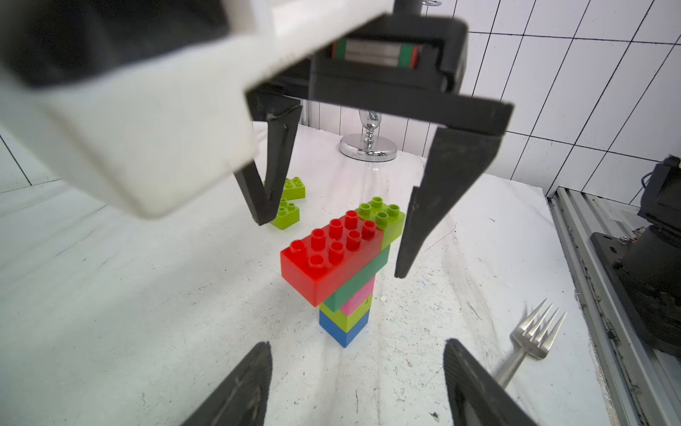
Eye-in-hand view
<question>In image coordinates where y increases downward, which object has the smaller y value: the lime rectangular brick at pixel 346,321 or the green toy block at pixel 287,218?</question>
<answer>the green toy block</answer>
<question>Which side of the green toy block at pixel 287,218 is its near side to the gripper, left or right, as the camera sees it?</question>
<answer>right</answer>
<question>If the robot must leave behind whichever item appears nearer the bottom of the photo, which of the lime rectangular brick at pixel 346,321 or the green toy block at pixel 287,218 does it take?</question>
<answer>the green toy block</answer>
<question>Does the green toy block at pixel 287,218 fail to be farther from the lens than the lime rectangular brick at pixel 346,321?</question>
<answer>no</answer>
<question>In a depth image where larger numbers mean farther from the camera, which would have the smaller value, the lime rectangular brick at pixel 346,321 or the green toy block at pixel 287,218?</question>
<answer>the lime rectangular brick</answer>
